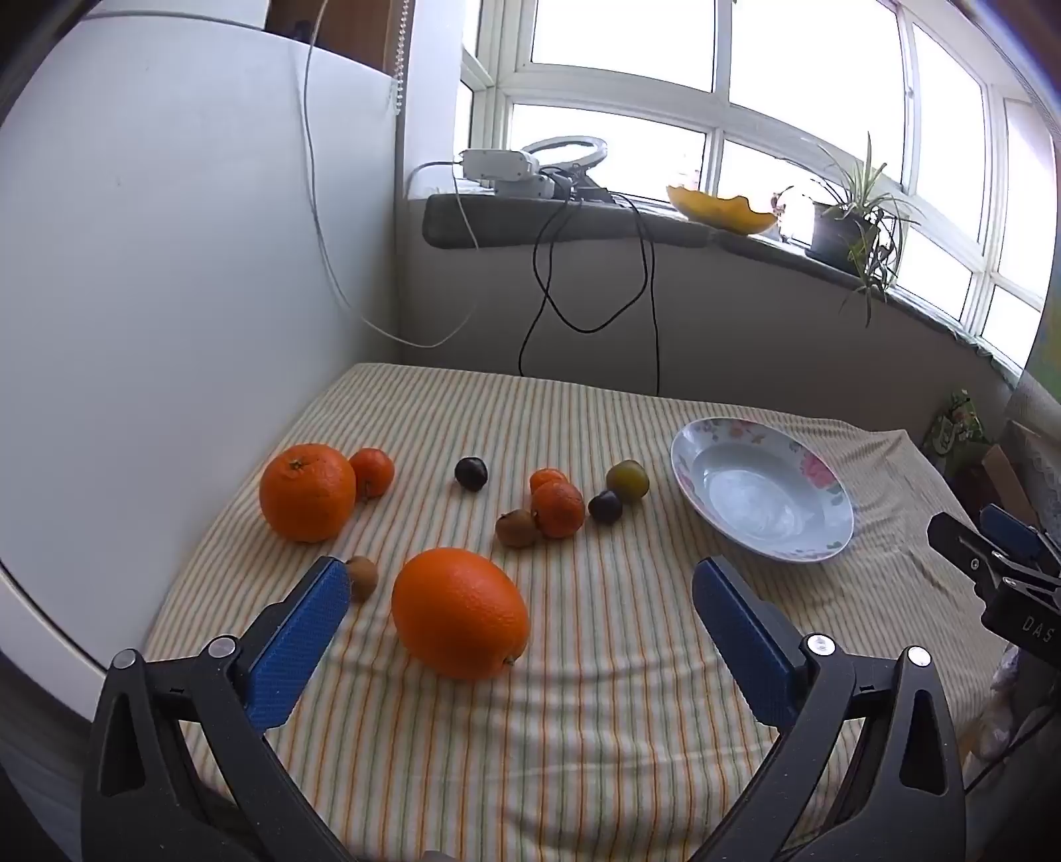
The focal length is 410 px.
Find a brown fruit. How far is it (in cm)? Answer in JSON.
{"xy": [517, 531], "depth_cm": 26.2}
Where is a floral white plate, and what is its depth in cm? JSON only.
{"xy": [753, 480], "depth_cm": 32.5}
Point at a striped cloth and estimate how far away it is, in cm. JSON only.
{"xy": [621, 737], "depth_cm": 16.1}
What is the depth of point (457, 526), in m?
0.278
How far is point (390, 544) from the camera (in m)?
0.258
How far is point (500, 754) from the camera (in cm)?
15.3
